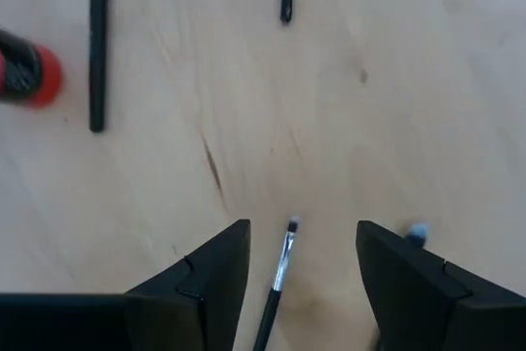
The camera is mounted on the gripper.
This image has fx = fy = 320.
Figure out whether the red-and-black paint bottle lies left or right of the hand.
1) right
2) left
2
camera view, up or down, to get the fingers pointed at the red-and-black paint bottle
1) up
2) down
1
